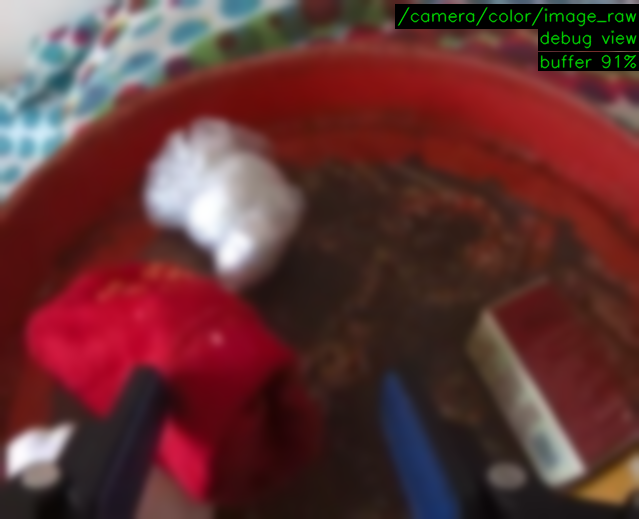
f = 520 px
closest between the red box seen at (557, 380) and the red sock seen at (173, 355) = The red sock.
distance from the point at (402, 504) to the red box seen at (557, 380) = 6.2 cm.
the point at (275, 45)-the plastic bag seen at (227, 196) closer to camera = The plastic bag seen at (227, 196).
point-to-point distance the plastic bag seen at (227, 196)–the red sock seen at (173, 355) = 7.2 cm.
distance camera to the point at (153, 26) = 26.9 cm.
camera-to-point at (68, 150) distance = 19.0 cm.
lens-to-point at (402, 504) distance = 15.1 cm.
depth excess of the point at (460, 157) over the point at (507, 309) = 7.2 cm.
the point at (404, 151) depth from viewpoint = 23.0 cm.
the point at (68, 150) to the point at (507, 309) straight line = 17.7 cm.
